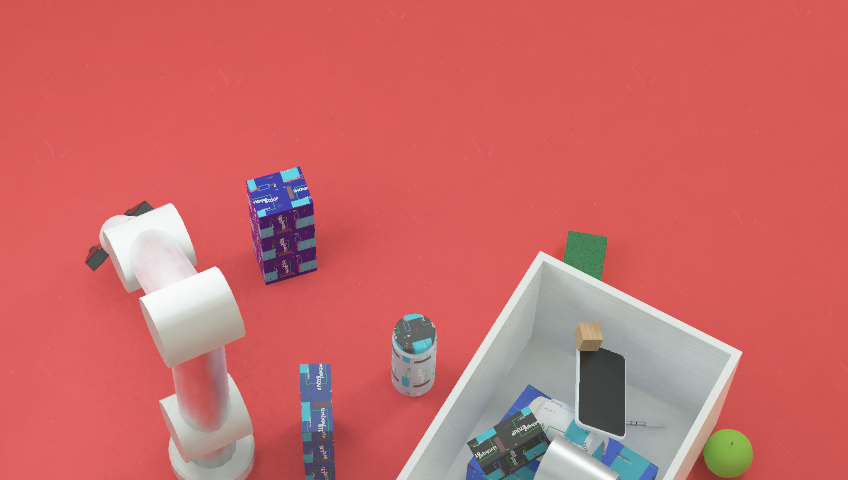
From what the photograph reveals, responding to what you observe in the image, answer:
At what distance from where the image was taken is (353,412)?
2.680m

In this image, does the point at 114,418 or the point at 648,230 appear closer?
the point at 114,418

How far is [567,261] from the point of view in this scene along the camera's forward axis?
9.077ft

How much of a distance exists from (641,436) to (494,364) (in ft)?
0.817

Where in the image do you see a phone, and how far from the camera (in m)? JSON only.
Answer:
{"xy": [601, 393], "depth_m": 2.530}

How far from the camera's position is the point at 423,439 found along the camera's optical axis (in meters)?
2.421

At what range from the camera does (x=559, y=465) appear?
2.408 metres

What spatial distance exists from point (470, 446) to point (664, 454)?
1.107 feet

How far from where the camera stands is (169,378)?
270.0 centimetres

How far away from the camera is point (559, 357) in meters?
2.727

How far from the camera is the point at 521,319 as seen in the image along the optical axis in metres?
2.611

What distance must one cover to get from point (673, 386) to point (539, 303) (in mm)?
218

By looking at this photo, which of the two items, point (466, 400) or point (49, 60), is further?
point (49, 60)

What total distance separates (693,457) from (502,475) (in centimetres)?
27.7

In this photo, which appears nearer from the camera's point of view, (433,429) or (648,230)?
(433,429)

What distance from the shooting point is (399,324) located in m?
2.588

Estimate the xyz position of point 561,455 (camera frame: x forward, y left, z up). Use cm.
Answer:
(241.3, -17.4, -27.2)

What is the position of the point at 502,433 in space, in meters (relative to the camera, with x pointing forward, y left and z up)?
(2.457, -0.101, -0.249)
